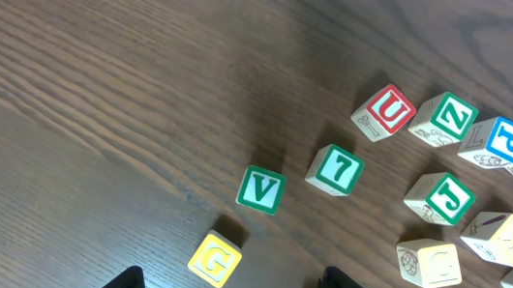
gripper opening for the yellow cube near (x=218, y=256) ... 1.2 inches
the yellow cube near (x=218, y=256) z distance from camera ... 9.0 inches
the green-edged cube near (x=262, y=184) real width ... 1.2 inches
